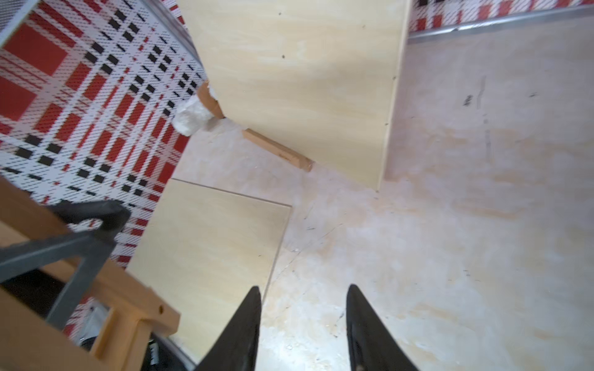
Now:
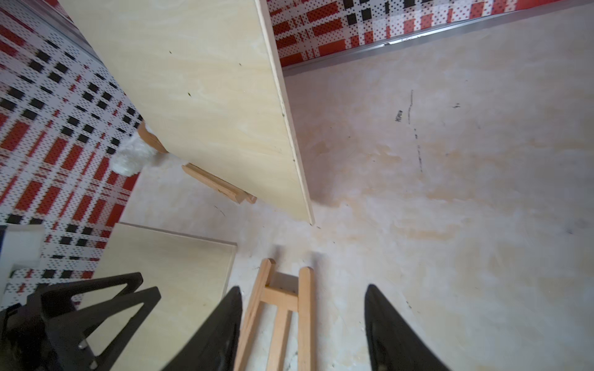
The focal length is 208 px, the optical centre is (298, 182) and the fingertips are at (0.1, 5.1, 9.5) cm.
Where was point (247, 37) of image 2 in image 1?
[384, 1]
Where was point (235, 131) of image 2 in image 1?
[325, 94]
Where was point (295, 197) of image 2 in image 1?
[371, 162]
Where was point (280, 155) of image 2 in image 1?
[371, 119]
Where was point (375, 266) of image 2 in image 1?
[434, 236]
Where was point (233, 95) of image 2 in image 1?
[340, 57]
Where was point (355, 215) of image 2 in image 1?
[415, 189]
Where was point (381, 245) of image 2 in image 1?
[442, 218]
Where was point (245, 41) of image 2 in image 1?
[381, 4]
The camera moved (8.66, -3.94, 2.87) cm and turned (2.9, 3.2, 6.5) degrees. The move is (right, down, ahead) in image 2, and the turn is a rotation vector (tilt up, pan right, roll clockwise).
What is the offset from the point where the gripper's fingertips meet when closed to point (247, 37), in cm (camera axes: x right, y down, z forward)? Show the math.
Same point in image 1: (384, 1)
Lens distortion: small
Without the rotation = (384, 1) rotated by (-2.9, -3.2, -6.5) degrees = (348, 14)
Shift in x = 348 - 247 = 101 px
Pixels from centre = 348 - 298 = 50 px
Depth = (focal length × move right - pixels from centre × move ahead) / shift = (208 × 8.66 - 50 × 2.87) / 101 = (1801.28 - 143.5) / 101 = 1657.78 / 101 = 16.4 cm
Right of the camera ≈ -4.1 cm
Down from the camera ≈ -10.7 cm
Offset = (right, down, depth) - fingertips = (-4.1, -10.7, 16.4) - (0.1, 5.1, 9.5) = (-4.2, -15.8, 6.9) cm
If I closed now, would that point be between the fingertips? no
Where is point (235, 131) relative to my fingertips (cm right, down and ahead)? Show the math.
Same point in image 1: (325, 94)
Lens distortion: small
Without the rotation = (325, 94) rotated by (-2.9, -3.2, -6.5) degrees = (304, 105)
Shift in x = 304 - 235 = 69 px
Pixels from centre = 304 - 298 = 6 px
Depth = (focal length × move right - pixels from centre × move ahead) / shift = (208 × 8.66 - 6 × 2.87) / 69 = (1801.28 - 17.22) / 69 = 1784.06 / 69 = 25.9 cm
Right of the camera ≈ -7.9 cm
Down from the camera ≈ -5.9 cm
Offset = (right, down, depth) - fingertips = (-7.9, -5.9, 25.9) - (0.1, 5.1, 9.5) = (-8.0, -11.0, 16.4) cm
If I closed now, would that point be between the fingertips? no
